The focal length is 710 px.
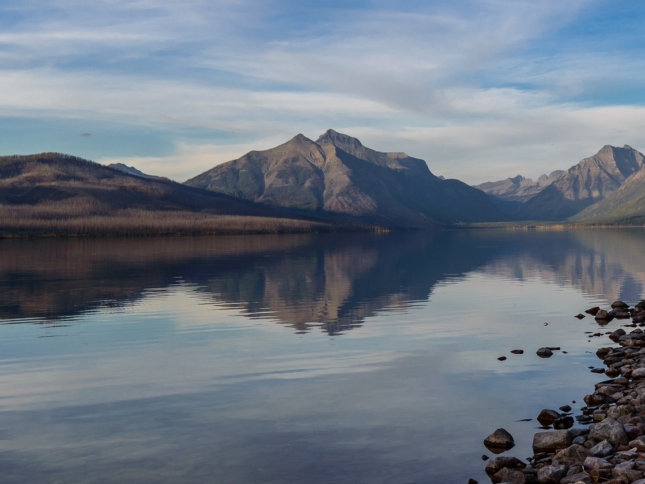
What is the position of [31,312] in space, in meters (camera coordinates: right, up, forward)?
(-17.87, -4.37, 44.81)

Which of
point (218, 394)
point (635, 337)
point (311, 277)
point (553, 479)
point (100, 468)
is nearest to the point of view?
point (553, 479)

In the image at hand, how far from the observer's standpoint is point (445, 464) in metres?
15.4

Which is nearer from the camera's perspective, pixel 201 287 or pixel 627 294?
pixel 627 294

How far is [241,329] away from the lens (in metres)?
36.9

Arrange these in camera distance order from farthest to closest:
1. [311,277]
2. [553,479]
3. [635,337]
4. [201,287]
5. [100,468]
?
[311,277], [201,287], [635,337], [100,468], [553,479]

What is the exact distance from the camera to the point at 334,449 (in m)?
16.6

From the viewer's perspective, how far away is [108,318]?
137ft

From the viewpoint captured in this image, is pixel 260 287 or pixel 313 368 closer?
pixel 313 368

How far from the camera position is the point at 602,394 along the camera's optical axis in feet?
64.9

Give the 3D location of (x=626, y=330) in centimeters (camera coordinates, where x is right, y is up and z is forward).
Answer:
(1414, -412, 3239)

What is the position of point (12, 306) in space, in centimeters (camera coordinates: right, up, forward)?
(-2059, -430, 4851)

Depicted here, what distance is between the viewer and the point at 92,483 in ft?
48.8

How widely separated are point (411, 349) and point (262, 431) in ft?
42.7

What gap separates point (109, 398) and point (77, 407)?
1.27 meters

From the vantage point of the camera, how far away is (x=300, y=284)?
66924mm

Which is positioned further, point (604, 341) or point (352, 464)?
point (604, 341)

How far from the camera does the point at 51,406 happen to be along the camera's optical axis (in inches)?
847

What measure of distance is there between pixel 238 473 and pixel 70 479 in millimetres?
3509

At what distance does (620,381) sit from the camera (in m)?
20.9

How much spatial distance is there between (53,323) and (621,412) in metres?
31.8

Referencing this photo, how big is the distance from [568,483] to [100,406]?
45.6 ft

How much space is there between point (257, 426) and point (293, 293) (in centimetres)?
3872
